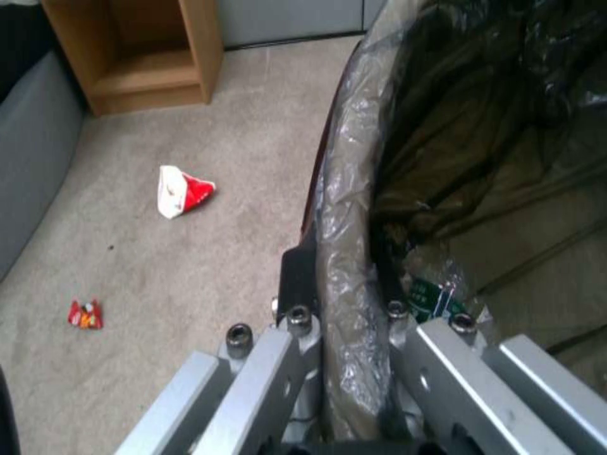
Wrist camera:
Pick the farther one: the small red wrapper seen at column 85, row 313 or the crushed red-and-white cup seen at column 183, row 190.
The crushed red-and-white cup.

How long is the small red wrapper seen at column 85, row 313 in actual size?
7.2 centimeters.

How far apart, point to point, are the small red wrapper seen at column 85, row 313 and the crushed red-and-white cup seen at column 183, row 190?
30.1 centimeters.

